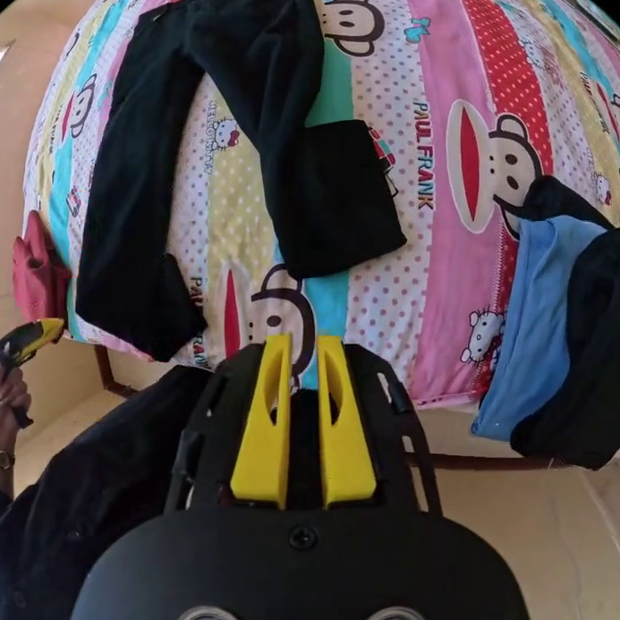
1. From the camera's point of view, which is nearer: pixel (184,154) or pixel (522,424)?
pixel (522,424)
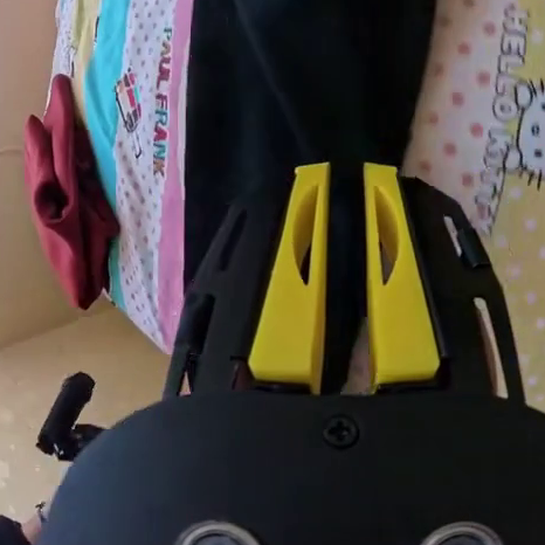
2. From the camera's point of view, which is nearer: pixel (498,63) or pixel (167,312)?
pixel (498,63)
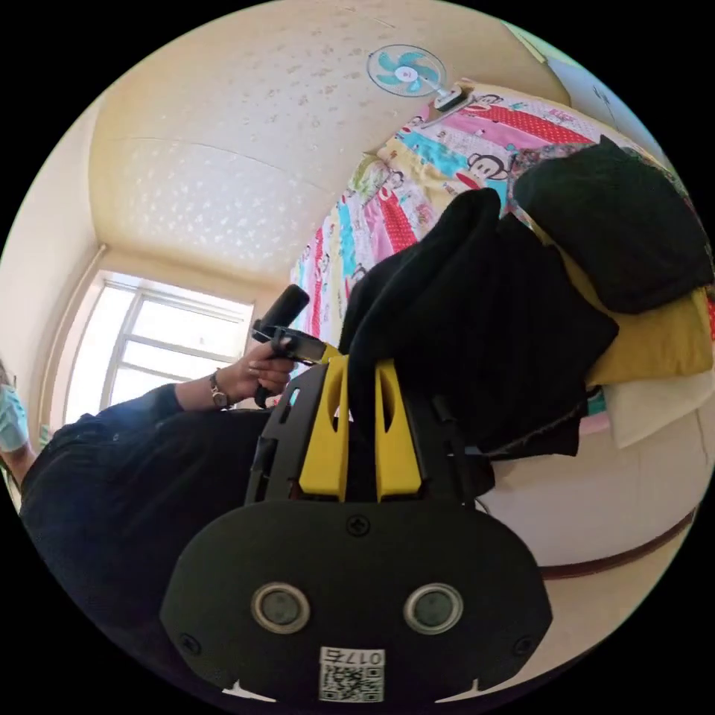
3. From the camera's point of view, which is nearer: pixel (188,304) or pixel (307,533)?
pixel (307,533)
